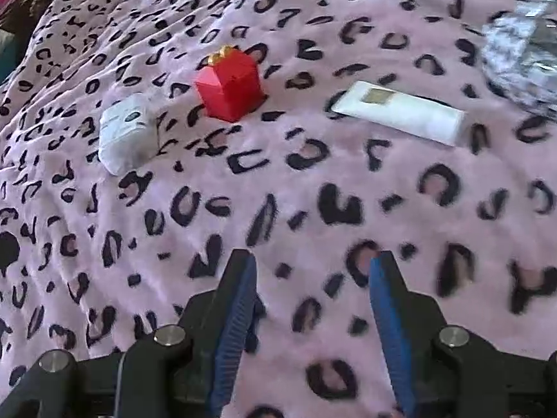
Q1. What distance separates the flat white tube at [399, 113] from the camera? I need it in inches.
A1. 11.9 inches

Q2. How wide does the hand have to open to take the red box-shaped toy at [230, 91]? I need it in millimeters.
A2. 64 millimeters

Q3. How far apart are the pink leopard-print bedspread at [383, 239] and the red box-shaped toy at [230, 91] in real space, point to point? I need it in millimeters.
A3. 199 millimeters

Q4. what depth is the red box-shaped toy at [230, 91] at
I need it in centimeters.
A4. 36.3 centimeters

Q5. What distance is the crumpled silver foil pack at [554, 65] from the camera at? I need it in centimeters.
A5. 25.2 centimeters

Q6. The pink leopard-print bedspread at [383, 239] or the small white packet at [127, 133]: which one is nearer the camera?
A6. the pink leopard-print bedspread

